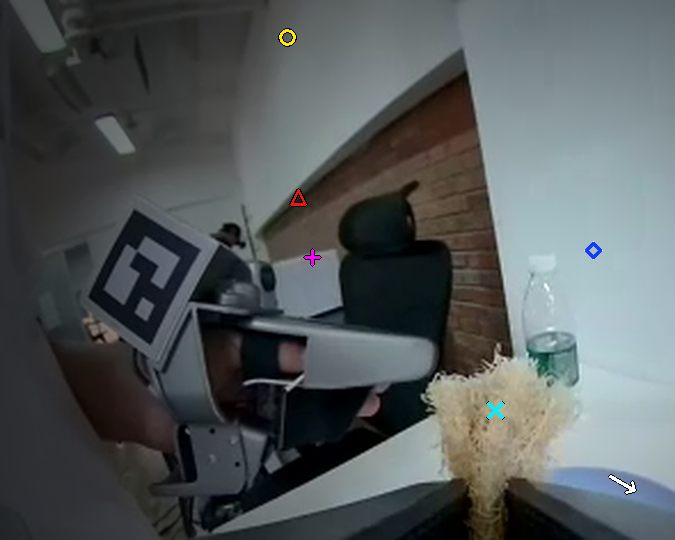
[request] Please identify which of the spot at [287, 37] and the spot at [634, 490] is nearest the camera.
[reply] The spot at [634, 490] is nearer the lens.
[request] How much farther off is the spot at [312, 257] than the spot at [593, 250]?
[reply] Approximately 106.1 centimetres.
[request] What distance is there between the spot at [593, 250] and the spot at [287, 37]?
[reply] I'd say 197.6 centimetres.
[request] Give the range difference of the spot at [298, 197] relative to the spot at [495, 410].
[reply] It's 254.7 centimetres farther away.
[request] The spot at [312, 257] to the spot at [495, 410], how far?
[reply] I get 138.8 centimetres.
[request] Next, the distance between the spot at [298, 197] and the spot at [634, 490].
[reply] About 261.2 centimetres, straight-line.
